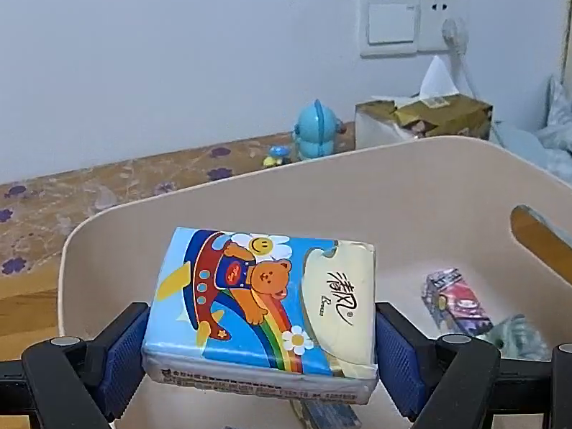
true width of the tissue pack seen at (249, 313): 5.9 centimetres
